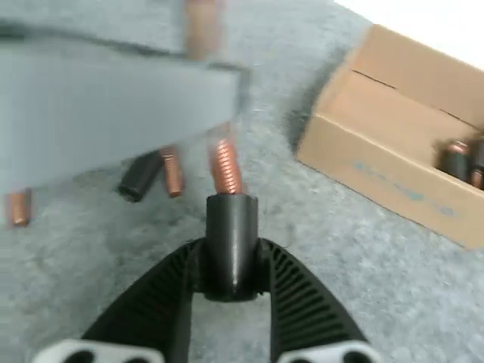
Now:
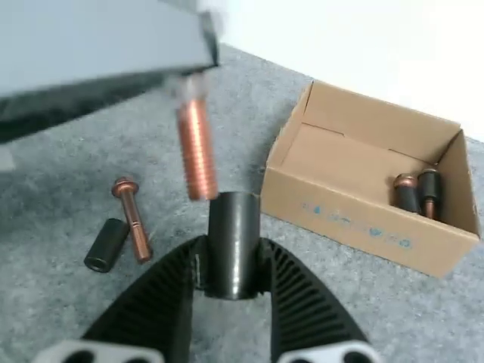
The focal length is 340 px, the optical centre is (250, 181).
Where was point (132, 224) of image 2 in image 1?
[165, 157]
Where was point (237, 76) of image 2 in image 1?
[287, 9]
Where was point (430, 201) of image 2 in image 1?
[478, 171]
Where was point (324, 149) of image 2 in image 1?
[371, 101]
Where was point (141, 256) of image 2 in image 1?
[172, 190]
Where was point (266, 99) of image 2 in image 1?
[315, 39]
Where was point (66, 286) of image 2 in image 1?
[101, 208]
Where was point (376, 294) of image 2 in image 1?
[405, 258]
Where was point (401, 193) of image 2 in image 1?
[449, 159]
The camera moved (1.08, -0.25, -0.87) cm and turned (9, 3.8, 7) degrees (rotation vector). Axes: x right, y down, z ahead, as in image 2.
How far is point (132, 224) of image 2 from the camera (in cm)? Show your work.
Match in image 1: (165, 157)
Lens distortion: small
Without the rotation = (165, 157) rotated by (-9, -3.8, -7) degrees = (141, 223)
Parallax in x = 141 − 132 = 9 px, too small to triangulate
Estimated depth ≈ 25.0 cm
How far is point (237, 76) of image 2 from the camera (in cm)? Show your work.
Match in image 1: (287, 9)
Lens distortion: small
Without the rotation = (287, 9) rotated by (-9, -3.8, -7) degrees = (246, 70)
Parallax in x = 246 − 237 = 9 px, too small to triangulate
Estimated depth ≈ 44.9 cm
